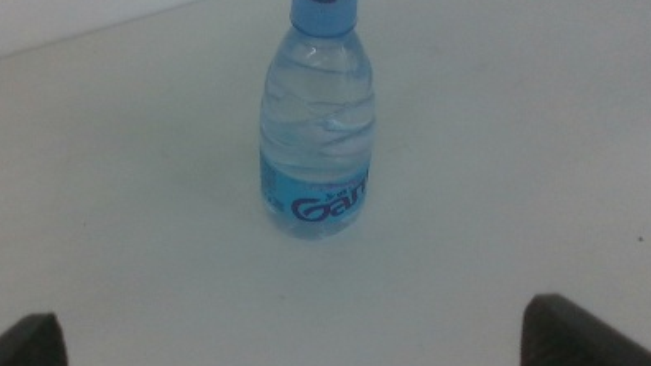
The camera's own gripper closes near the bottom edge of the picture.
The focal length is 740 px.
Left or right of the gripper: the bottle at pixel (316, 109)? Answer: Right, judging by the image.
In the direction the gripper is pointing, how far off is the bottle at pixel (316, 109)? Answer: Roughly 10.2 in ahead of the tips.
